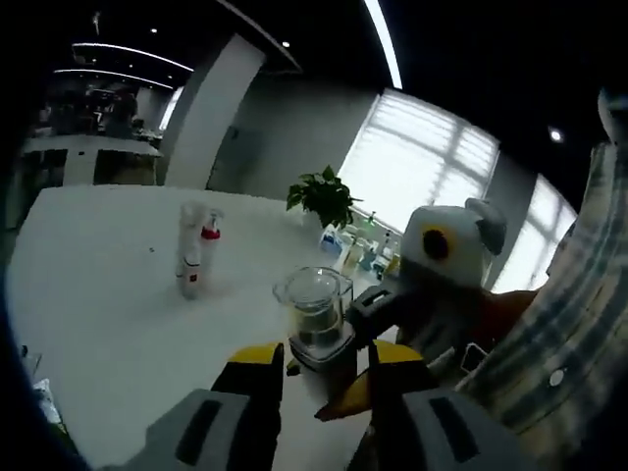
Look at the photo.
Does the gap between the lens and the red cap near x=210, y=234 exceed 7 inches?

Yes.

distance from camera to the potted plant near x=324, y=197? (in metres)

About 1.043 metres from the camera.

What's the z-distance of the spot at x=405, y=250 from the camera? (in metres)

I'd say 0.163 metres.

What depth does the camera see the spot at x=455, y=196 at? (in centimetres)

That's 202.7 centimetres.

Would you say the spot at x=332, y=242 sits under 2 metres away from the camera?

Yes.

